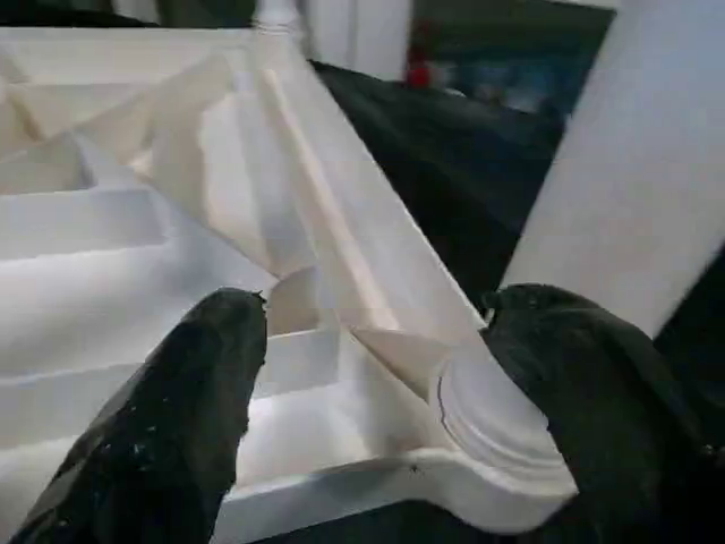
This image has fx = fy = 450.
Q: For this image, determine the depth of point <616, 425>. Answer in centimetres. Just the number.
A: 7.2
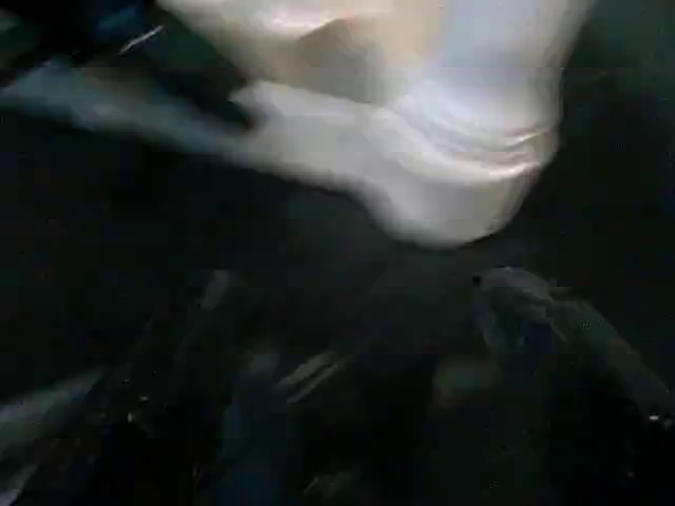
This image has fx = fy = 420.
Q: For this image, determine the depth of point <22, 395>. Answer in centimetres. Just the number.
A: 15.1
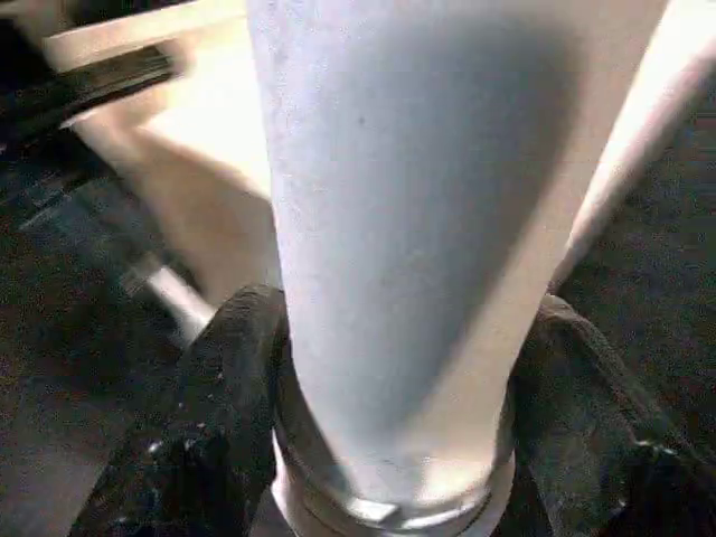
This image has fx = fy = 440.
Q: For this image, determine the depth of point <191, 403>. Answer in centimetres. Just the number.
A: 6.8
